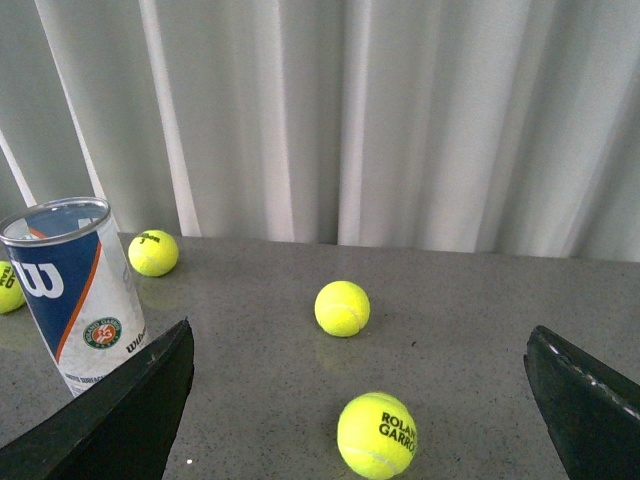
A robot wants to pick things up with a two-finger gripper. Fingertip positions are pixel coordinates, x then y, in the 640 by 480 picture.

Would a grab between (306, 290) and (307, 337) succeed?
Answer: No

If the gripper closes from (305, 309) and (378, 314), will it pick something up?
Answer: Yes

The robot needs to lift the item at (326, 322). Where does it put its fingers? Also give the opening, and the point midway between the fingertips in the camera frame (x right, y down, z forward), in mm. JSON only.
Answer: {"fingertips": [[308, 308], [375, 314]], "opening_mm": 81, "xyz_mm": [26, 81, 488]}

